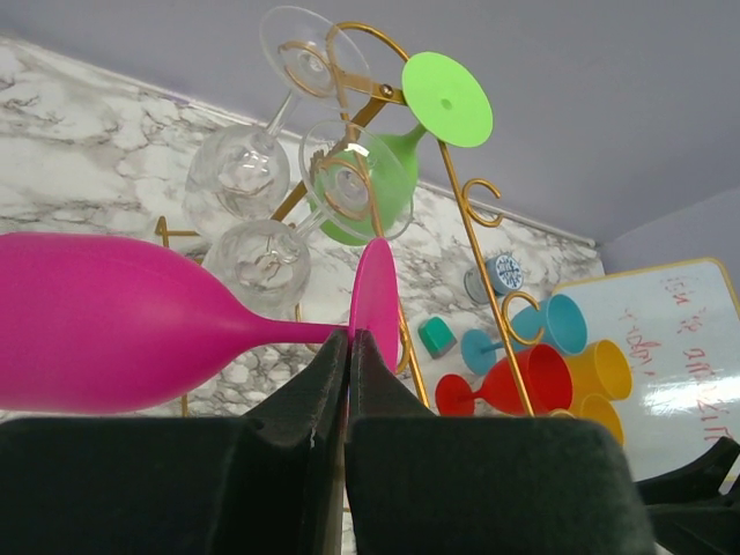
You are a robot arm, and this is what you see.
What's the depth of the rack near <468, 221> in this frame?
Estimated at 28.9 cm.
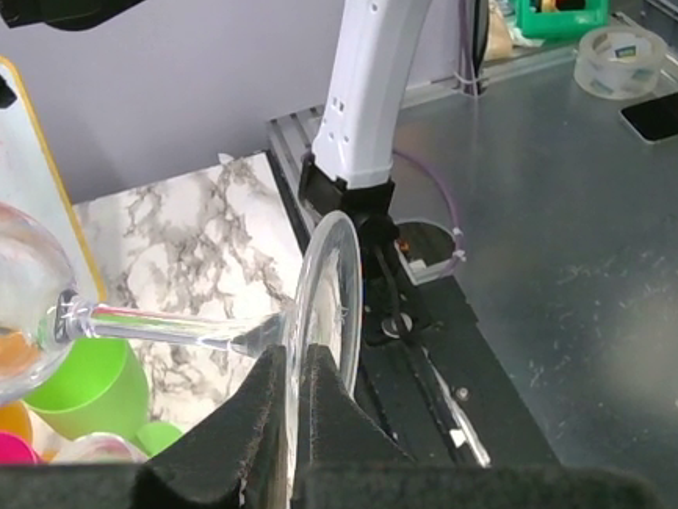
What's the depth of point <600, 256> in this frame?
Estimated at 66.4 cm.
